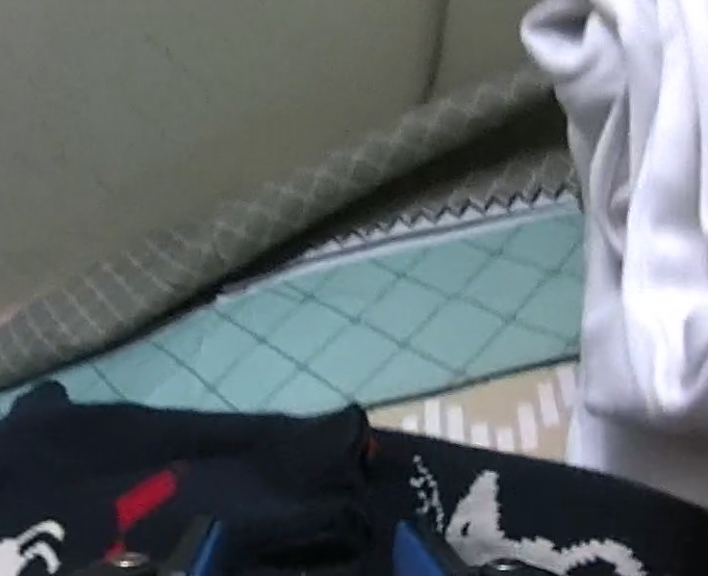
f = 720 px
Operator: Is the surface at (106, 66) nearer than 20 cm to the camera or not?
Robot: No.
Operator: Camera-to-surface at (363, 37) range (cm)?
Robot: Approx. 26.2 cm.
Operator: closer to camera: the surface at (442, 504) or the surface at (5, 327)?
Robot: The surface at (442, 504).
Operator: What's the camera depth reading for the surface at (67, 343) (cm)?
Robot: Approx. 28.7 cm.
